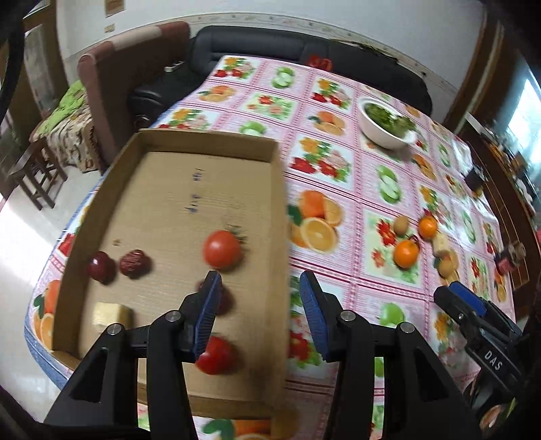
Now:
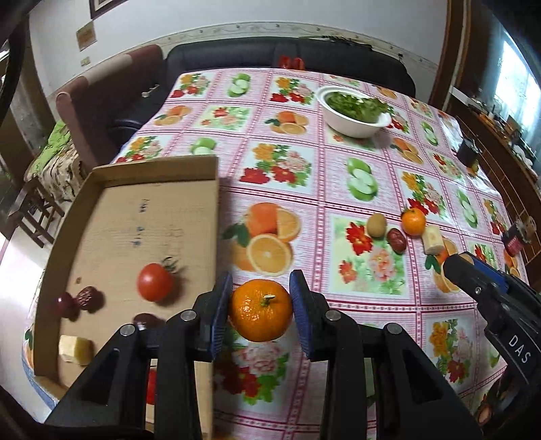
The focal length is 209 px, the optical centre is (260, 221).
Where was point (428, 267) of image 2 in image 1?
[435, 267]
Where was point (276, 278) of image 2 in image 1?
[325, 255]
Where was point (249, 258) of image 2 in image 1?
[302, 236]
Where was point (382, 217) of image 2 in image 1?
[405, 219]
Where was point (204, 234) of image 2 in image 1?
[262, 209]
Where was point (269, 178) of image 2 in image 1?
[316, 170]
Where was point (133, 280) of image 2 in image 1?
[189, 246]
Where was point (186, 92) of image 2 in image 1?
[230, 74]
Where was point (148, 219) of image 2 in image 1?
[204, 189]
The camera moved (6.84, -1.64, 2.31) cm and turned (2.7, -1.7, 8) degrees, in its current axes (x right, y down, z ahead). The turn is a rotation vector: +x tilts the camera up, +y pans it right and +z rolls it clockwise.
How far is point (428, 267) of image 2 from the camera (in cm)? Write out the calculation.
In image 1: (435, 267)
Lens distortion: too large to triangulate
Depth by eye ≈ 18.9 cm
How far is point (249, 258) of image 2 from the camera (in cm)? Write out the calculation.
In image 1: (302, 236)
Lens distortion: small
Without the rotation = (302, 236) rotated by (-2.7, 1.7, -8) degrees = (311, 240)
Parallax in x = 311 − 249 = 62 px
Pixels from centre = 311 − 260 = 51 px
Depth = (focal length × move right − pixels from centre × move ahead) ÷ parallax = (209 × 6.84 − 51 × 2.31) ÷ 62 = (1429.56 − 117.81) ÷ 62 = 1311.75 ÷ 62 = 21.2 cm
